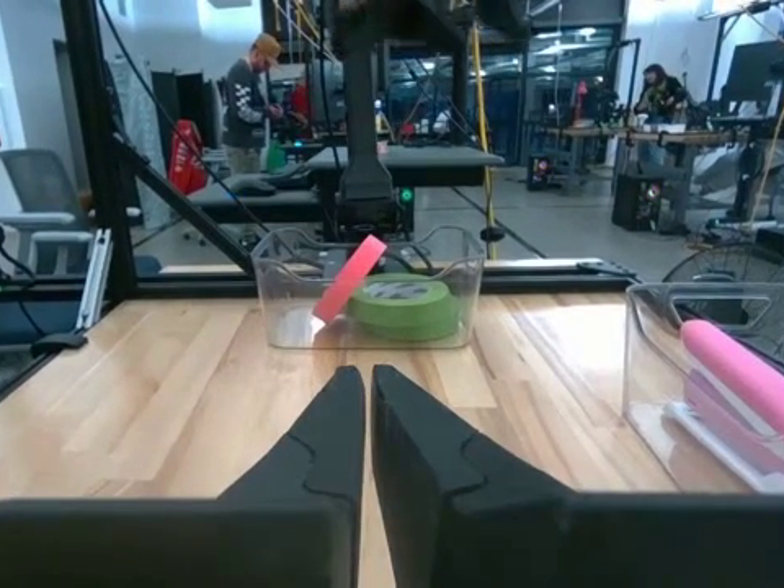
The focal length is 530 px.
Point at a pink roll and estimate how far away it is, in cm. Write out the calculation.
Pixel: (348, 280)
Edge pixels: (321, 318), (377, 238)
Size in pixels = sqrt((377 - 321)^2 + (318 - 238)^2) = 98 px
Real size ≈ 10.8 cm
Distance = focal length * real size / size in pixels = 530 * 10.8 / 98 = 58.4 cm
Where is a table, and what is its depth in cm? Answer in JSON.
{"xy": [175, 409], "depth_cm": 48.4}
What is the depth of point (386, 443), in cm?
8.5
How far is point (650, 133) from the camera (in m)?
4.485
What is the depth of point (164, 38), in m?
5.559
